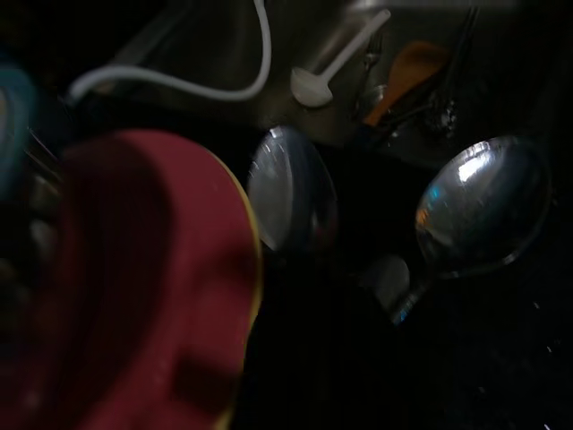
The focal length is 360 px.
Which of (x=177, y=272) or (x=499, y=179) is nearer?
(x=499, y=179)

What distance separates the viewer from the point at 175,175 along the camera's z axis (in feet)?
0.642

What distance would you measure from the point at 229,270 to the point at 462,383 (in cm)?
9.9

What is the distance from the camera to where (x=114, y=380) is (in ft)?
0.492

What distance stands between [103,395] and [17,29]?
0.356m

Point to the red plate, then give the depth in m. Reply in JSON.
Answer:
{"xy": [133, 268], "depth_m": 0.177}

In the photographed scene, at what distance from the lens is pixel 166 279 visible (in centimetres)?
16.8

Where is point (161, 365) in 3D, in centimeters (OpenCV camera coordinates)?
(-5.2, 6.2, 14.8)

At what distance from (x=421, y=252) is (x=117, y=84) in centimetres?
32.2

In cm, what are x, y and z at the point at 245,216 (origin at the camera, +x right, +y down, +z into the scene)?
(-1.9, 0.0, 16.7)

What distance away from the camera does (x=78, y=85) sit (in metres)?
0.305

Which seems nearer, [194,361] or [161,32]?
[194,361]

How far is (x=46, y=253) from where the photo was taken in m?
0.141

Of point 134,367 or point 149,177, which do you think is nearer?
point 134,367

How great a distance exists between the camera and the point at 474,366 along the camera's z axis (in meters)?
0.125

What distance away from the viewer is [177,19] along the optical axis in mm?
402

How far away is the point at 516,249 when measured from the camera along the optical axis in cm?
12.4

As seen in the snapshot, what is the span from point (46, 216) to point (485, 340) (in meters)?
0.177
